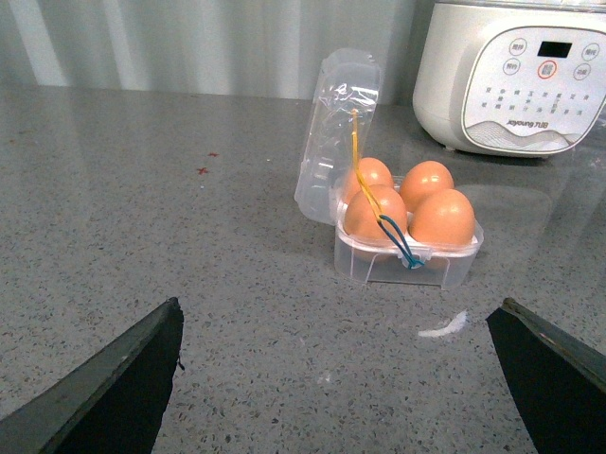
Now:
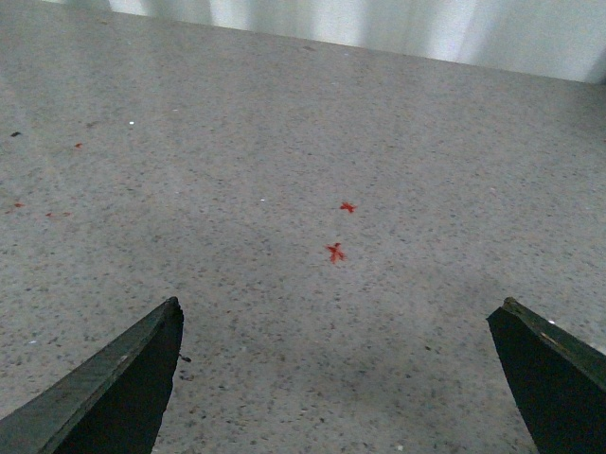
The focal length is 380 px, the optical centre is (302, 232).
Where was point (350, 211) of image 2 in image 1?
[215, 157]
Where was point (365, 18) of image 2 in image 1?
[232, 74]
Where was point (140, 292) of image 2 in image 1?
[63, 195]
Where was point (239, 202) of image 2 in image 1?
[137, 158]
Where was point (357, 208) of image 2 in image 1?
[220, 156]
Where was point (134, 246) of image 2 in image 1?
[59, 178]
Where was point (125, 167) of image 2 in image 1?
[50, 150]
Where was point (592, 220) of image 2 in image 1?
[372, 152]
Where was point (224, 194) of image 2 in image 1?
[127, 156]
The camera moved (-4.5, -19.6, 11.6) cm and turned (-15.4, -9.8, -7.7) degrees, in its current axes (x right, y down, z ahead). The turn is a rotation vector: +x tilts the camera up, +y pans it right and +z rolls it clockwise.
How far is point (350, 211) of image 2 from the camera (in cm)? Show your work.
Match in image 1: (215, 157)
Lens distortion: small
Without the rotation = (215, 157) rotated by (15.4, 9.8, 7.7) degrees = (295, 37)
Shift in y = 37 − 211 = -174 px
Pixels from centre = 37 − 232 = -195 px
Depth = (focal length × move down − pixels from centre × move ahead) / shift = (380 × (-19.6) − (-195) × 11.6) / (-174) = (-7448 − (-2262)) / (-174) = -5186 / (-174) = 29.8 cm
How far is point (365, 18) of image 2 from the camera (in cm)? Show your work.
Match in image 1: (232, 74)
Lens distortion: small
Without the rotation = (232, 74) rotated by (15.4, 9.8, 7.7) degrees = (324, -66)
Shift in y = -66 − 18 = -84 px
Pixels from centre = -66 − 232 = -298 px
Depth = (focal length × move down − pixels from centre × move ahead) / shift = (380 × (-19.6) − (-298) × 11.6) / (-84) = (-7448 − (-3456.8)) / (-84) = -3991.2 / (-84) = 47.5 cm
